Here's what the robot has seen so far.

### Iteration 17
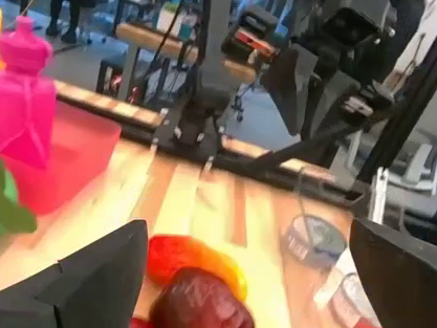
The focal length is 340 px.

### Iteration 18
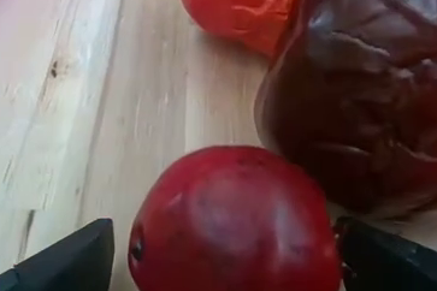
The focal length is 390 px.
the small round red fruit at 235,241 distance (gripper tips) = 35 mm
